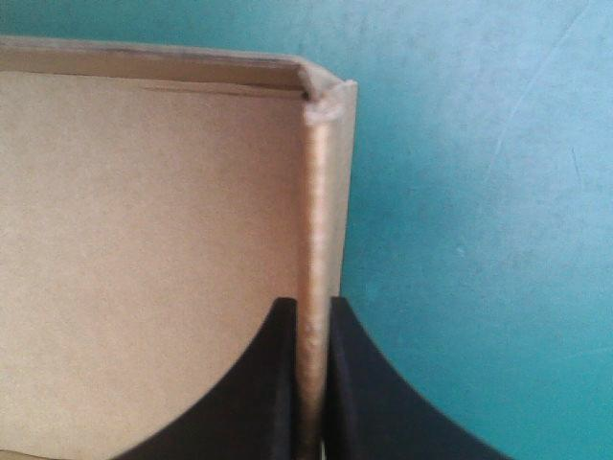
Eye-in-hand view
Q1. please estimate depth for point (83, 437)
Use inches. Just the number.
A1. 7.9

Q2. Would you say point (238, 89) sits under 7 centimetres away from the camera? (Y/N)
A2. N

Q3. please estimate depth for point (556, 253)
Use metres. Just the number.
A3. 0.168

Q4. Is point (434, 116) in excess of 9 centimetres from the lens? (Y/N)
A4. Y

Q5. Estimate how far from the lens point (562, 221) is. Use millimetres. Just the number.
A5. 165

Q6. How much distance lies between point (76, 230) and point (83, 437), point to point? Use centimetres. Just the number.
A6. 9.2

